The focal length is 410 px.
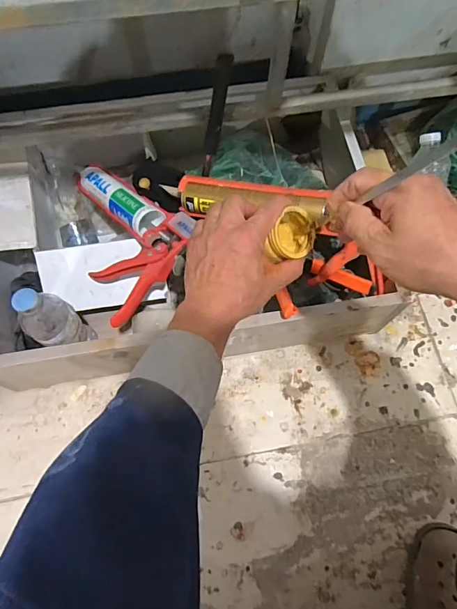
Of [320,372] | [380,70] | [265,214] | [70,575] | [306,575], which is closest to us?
[70,575]

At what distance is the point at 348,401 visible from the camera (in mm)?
682

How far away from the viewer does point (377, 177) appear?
310mm

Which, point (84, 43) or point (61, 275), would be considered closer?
point (61, 275)

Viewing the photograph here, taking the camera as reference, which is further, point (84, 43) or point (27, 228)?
point (84, 43)

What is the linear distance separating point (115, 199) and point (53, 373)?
280 millimetres

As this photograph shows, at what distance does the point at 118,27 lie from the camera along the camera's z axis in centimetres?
71.5

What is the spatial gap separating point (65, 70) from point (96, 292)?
0.451 meters

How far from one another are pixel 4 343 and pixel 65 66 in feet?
1.718

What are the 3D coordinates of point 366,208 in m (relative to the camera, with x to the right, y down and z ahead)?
(0.110, -0.077, 0.328)

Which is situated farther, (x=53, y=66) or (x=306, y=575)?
(x=53, y=66)

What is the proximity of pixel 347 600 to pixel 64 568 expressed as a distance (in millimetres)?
525

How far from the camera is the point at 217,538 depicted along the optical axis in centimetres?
60.9

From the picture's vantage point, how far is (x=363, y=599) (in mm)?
582

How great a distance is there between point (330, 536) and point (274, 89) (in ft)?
2.171

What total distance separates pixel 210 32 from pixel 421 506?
2.883 ft

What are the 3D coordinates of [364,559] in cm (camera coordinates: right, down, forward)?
(19.9, 37.2, 60.0)

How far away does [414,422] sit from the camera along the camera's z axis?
2.195ft

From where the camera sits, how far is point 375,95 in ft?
2.104

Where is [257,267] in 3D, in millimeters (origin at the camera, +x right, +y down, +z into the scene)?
(27, -35, 388)

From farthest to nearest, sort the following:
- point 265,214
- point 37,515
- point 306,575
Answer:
1. point 306,575
2. point 265,214
3. point 37,515

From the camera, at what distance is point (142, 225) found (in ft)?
2.053

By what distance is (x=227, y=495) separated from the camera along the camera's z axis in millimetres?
631
